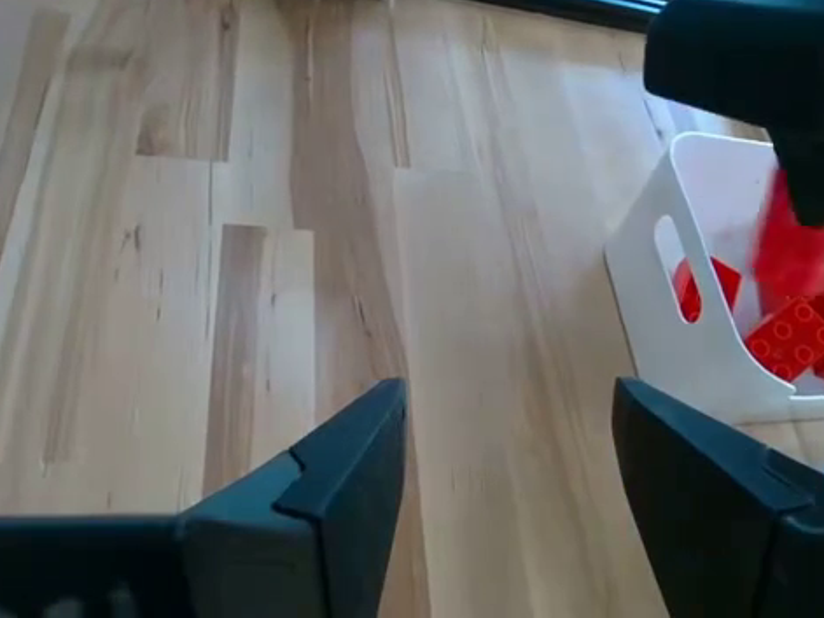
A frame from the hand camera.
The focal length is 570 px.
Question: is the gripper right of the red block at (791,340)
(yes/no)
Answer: No.

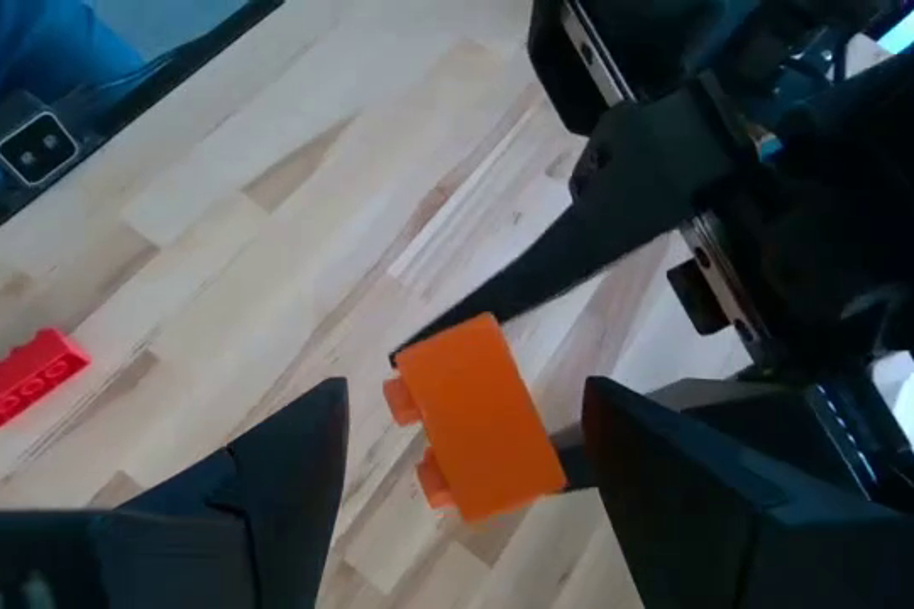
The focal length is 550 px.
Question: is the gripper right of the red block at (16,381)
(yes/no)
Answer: Yes.

